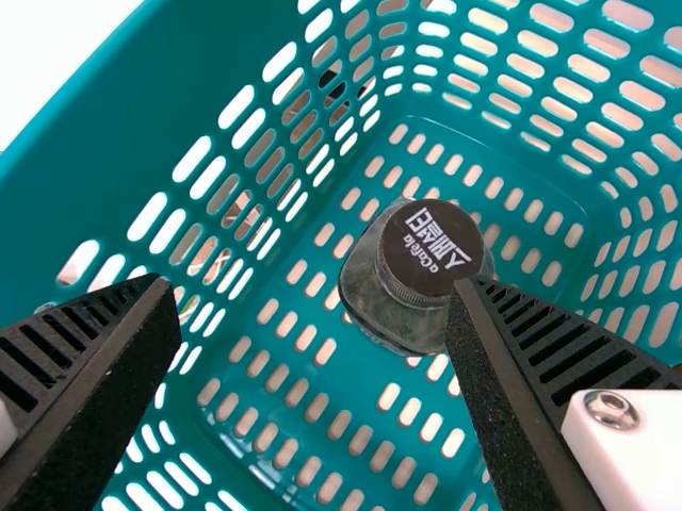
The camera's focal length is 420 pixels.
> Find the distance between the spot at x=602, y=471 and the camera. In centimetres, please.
Estimated at 5.7 centimetres.
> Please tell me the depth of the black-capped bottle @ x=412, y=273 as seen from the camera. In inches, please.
Somewhere near 6.0 inches.
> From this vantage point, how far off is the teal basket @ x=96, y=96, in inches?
Maybe 5.5 inches.
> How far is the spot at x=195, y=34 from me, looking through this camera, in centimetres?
It's about 16.1 centimetres away.
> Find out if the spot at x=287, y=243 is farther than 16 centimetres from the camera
Yep
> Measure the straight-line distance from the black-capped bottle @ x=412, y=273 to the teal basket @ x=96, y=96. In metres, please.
roughly 0.126 metres
